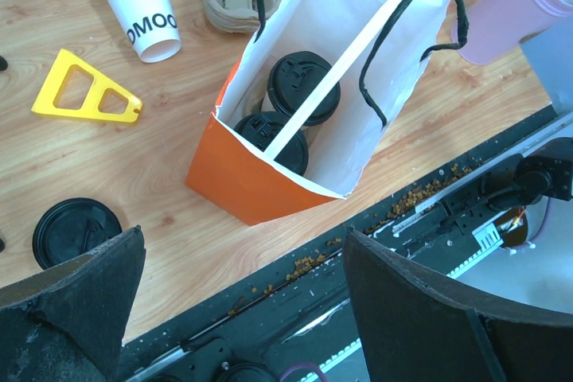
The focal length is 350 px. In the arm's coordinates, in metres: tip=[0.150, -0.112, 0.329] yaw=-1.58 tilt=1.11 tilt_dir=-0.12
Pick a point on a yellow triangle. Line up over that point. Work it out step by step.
Yellow triangle: at (68, 64)
Spot straight below the gripper: (193, 255)
Offset right in the image: about -0.176 m
Offset up in the image: about 0.245 m
Image right, in the arm's axes = (cos(yaw), sin(yaw)) = (cos(-1.58), sin(-1.58)) = (-0.009, -1.000)
Image up, in the arm's axes = (-sin(yaw), cos(yaw)) = (1.000, -0.009)
Move = offset right * image right + offset up * image up = -0.176 * (-0.009, -1.000) + 0.245 * (1.000, -0.009) = (0.247, 0.174) m
Goal = tip + move = (0.150, -0.112) + (0.247, 0.174) = (0.397, 0.062) m
Length of the move = sqrt(0.247^2 + 0.174^2) = 0.302 m
Lined up already (within 0.02 m)? 0.302 >= 0.02, so no
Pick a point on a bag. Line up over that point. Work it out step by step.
Bag: at (229, 157)
Spot straight below the gripper: (193, 255)
Offset right in the image: about 0.009 m
Offset up in the image: about 0.068 m
Image right, in the arm's axes = (cos(yaw), sin(yaw)) = (cos(-1.58), sin(-1.58)) = (-0.009, -1.000)
Image up, in the arm's axes = (-sin(yaw), cos(yaw)) = (1.000, -0.009)
Move = offset right * image right + offset up * image up = 0.009 * (-0.009, -1.000) + 0.068 * (1.000, -0.009) = (0.068, -0.010) m
Goal = tip + move = (0.150, -0.112) + (0.068, -0.010) = (0.218, -0.122) m
Length of the move = sqrt(0.068^2 + (-0.010)^2) = 0.069 m
Lined up already (within 0.02 m)? 0.069 >= 0.02, so no
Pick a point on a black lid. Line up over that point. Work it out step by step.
Black lid: at (79, 223)
Spot straight below the gripper: (193, 255)
Offset right in the image: about -0.134 m
Offset up in the image: about 0.033 m
Image right, in the arm's axes = (cos(yaw), sin(yaw)) = (cos(-1.58), sin(-1.58)) = (-0.009, -1.000)
Image up, in the arm's axes = (-sin(yaw), cos(yaw)) = (1.000, -0.009)
Move = offset right * image right + offset up * image up = -0.134 * (-0.009, -1.000) + 0.033 * (1.000, -0.009) = (0.034, 0.134) m
Goal = tip + move = (0.150, -0.112) + (0.034, 0.134) = (0.184, 0.022) m
Length of the move = sqrt(0.034^2 + 0.134^2) = 0.138 m
Lined up already (within 0.02 m)? 0.138 >= 0.02, so no
